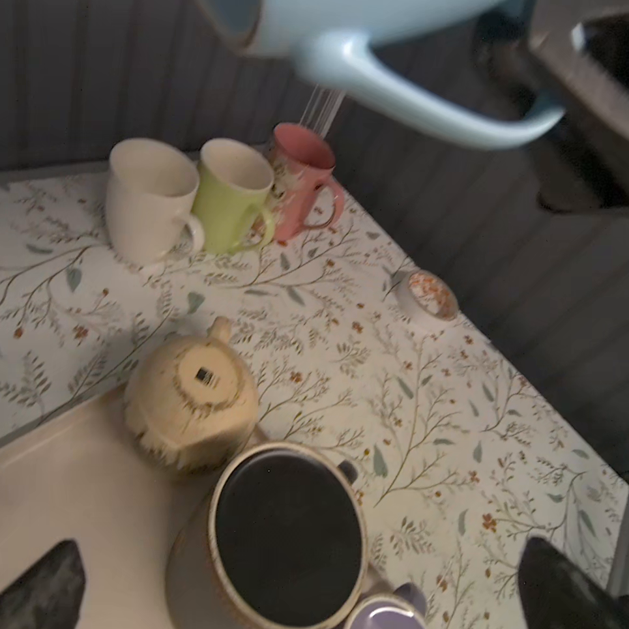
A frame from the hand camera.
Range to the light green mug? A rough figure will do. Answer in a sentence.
I'd estimate 458 mm.
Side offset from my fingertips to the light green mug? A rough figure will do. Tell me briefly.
Around 78 mm left.
